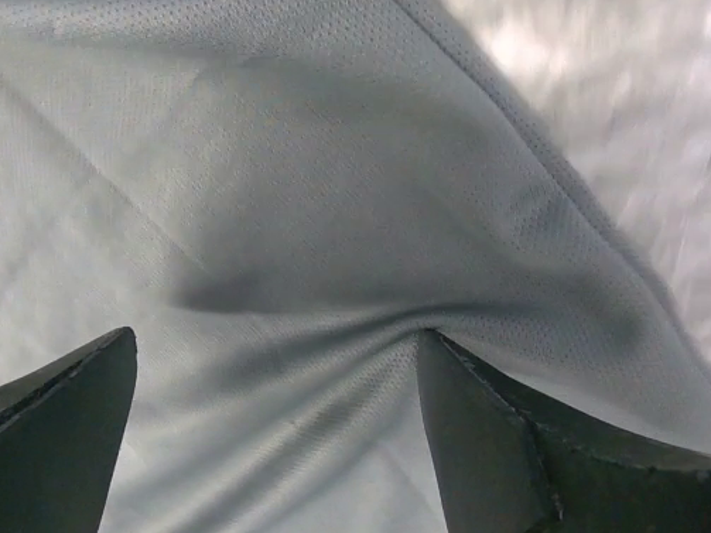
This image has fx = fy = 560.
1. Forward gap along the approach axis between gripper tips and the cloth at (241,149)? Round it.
That'd be 3 cm.
